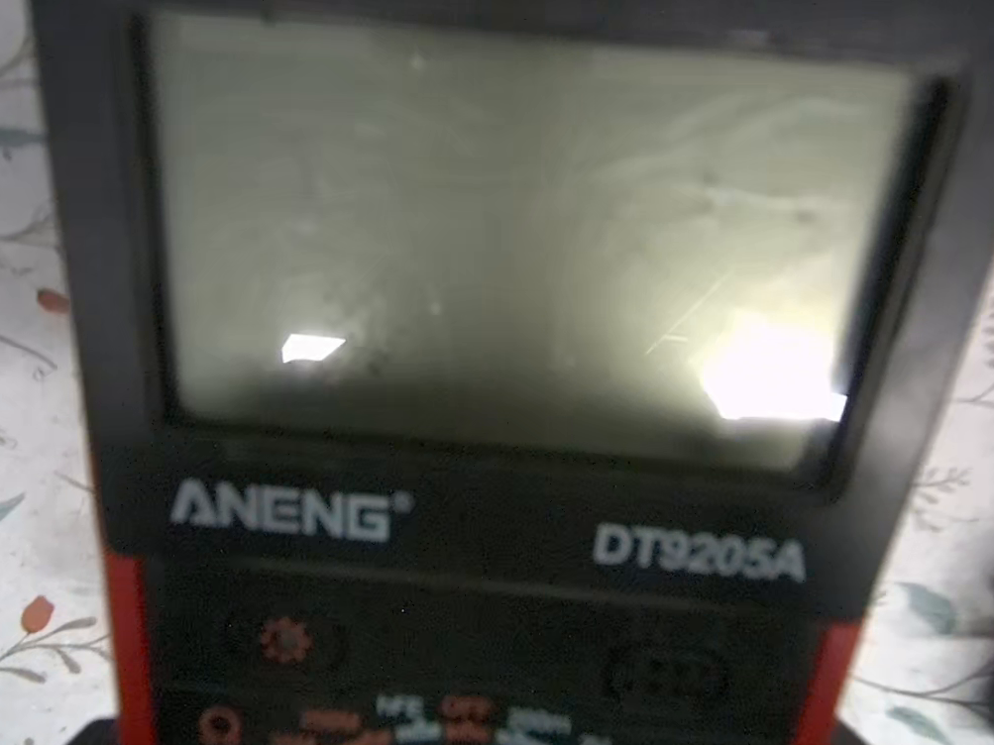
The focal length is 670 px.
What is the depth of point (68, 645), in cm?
19.4
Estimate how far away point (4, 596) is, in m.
0.190
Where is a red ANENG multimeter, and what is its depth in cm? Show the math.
Pixel: (487, 240)
Edge pixels: (79, 370), (956, 370)
Span in pixels = 956 - 79 = 877 px
Actual span: about 7.7 cm
Depth = focal length * actual span / span in pixels = 670 * 7.7 / 877 = 5.9 cm
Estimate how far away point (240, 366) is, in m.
0.060
